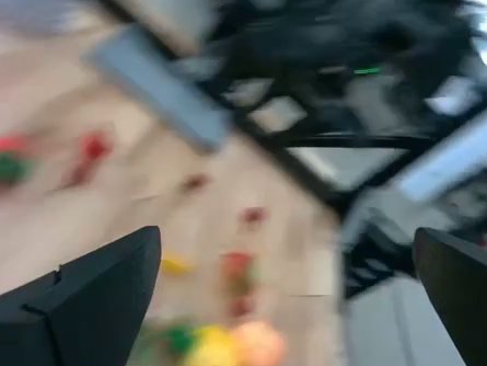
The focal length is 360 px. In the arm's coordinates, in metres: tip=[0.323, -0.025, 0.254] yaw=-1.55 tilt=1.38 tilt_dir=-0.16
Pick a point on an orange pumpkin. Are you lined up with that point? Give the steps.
Orange pumpkin: at (259, 340)
Spot straight below the gripper: below the picture
Offset right in the picture ≈ 0.169 m
Offset up in the picture ≈ 0.120 m
Picture right, in the arm's axes = (cos(yaw), sin(yaw)) = (cos(-1.55), sin(-1.55)) = (0.021, -1.000)
Picture up, in the arm's axes = (-sin(yaw), cos(yaw)) = (1.000, 0.021)
Move = offset right · picture right + offset up · picture up = 0.169 · (0.021, -1.000) + 0.120 · (1.000, 0.021) = (0.124, -0.166) m
New position = tip + move = (0.323, -0.025) + (0.124, -0.166) = (0.447, -0.191) m
Distance to move = √(0.124² + (-0.166)²) = 0.207 m
Lined up (within 0.02 m)? 0.207 ≥ 0.02, so no
